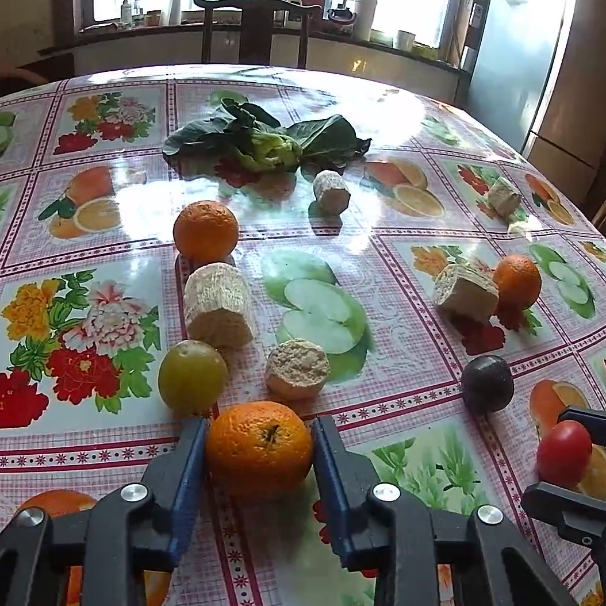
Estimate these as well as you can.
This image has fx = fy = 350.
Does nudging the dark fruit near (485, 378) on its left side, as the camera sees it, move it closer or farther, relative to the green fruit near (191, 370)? farther
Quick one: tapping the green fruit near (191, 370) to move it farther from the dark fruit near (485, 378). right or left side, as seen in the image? right
